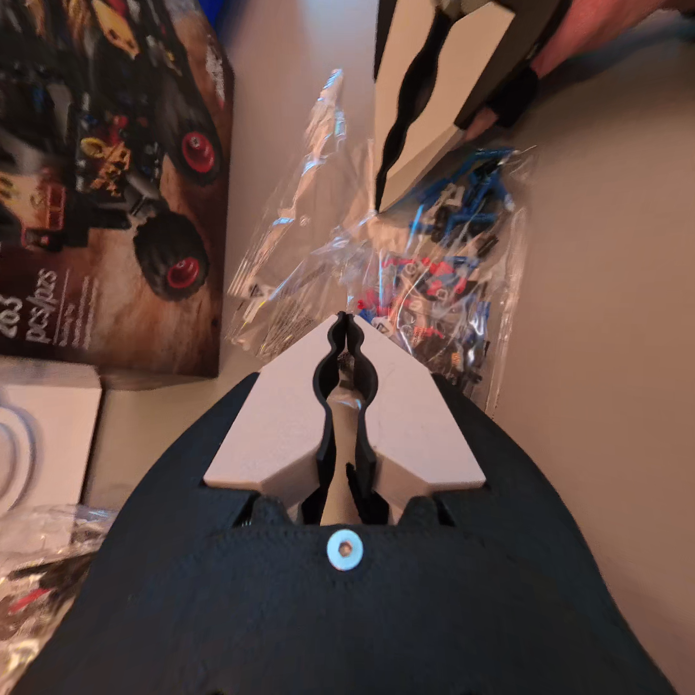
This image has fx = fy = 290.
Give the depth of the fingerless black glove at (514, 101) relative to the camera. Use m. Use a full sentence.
The distance between the lens and the fingerless black glove at (514, 101) is 0.160 m.

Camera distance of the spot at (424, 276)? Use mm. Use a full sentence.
In camera coordinates, the spot at (424, 276) has a depth of 187 mm.

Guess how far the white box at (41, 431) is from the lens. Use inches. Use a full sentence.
The white box at (41, 431) is at a depth of 8.6 in.

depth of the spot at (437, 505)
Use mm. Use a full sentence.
The camera is separated from the spot at (437, 505) by 60 mm.

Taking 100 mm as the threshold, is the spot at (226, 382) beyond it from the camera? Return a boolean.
true

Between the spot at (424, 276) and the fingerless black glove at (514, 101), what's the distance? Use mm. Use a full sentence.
The distance separating the spot at (424, 276) and the fingerless black glove at (514, 101) is roughly 102 mm.

